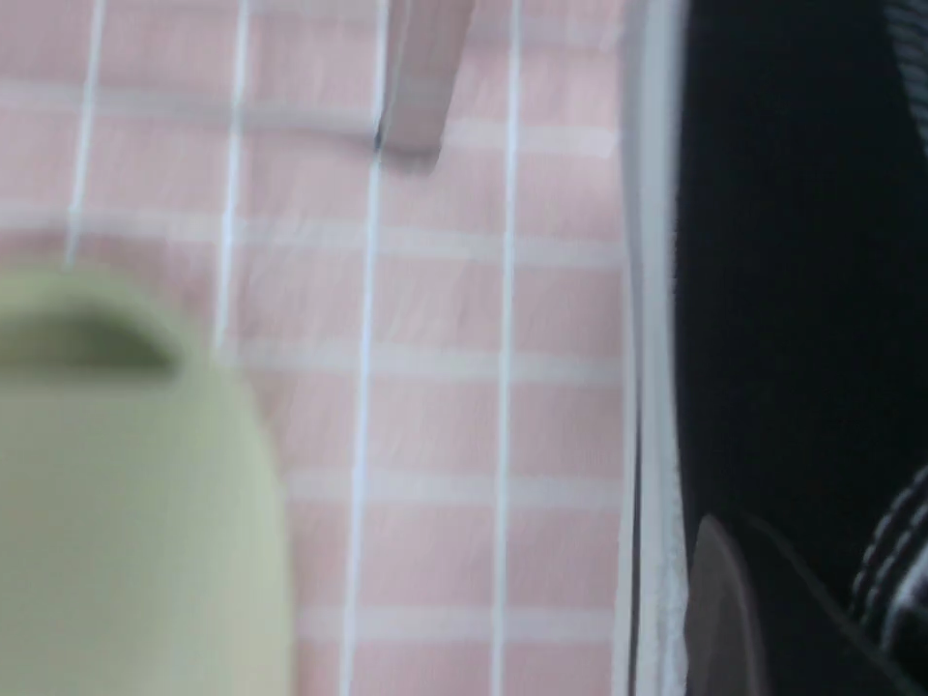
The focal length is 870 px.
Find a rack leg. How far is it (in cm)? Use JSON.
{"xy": [420, 77], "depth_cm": 25.0}
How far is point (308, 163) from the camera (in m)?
0.30
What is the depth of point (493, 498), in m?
0.29
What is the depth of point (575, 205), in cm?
31.0
